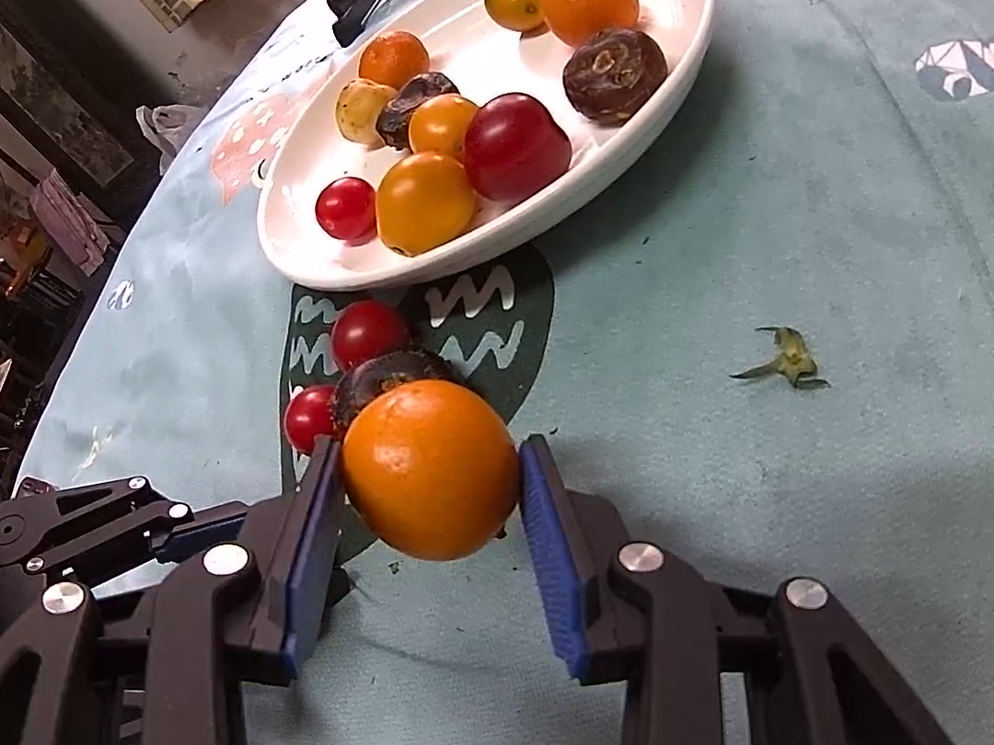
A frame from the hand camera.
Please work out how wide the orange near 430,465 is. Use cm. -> The breadth of the orange near 430,465 is about 3.4 centimeters.
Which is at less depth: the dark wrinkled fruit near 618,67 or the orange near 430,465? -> Looking at the dark wrinkled fruit near 618,67 and the orange near 430,465, what sits nearer the lens is the orange.
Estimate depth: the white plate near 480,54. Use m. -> The white plate near 480,54 is at a depth of 0.306 meters.
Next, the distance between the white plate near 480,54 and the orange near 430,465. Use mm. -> The orange near 430,465 lies at a distance from the white plate near 480,54 of about 271 millimeters.
